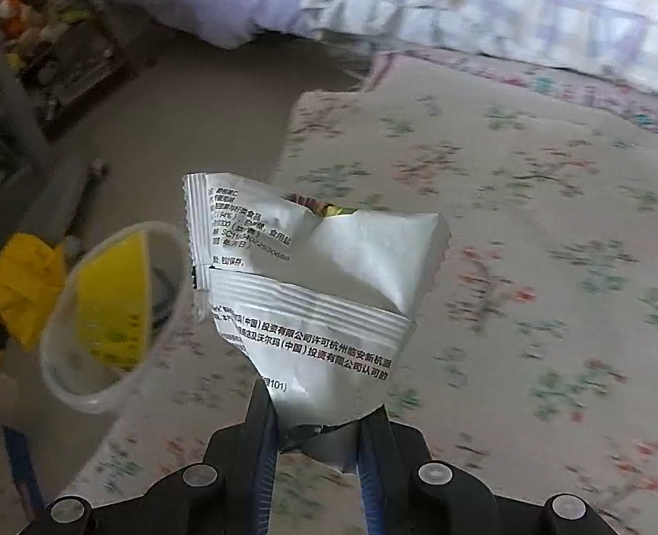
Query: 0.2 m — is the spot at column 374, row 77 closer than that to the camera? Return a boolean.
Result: false
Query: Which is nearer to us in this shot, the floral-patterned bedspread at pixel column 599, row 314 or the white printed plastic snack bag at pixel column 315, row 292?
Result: the white printed plastic snack bag
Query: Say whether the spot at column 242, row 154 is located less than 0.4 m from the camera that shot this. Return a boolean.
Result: false
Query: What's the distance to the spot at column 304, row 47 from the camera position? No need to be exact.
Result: about 1.15 m
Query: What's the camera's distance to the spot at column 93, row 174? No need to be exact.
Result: about 1.06 m
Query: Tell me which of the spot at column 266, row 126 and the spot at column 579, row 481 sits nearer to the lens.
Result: the spot at column 579, row 481
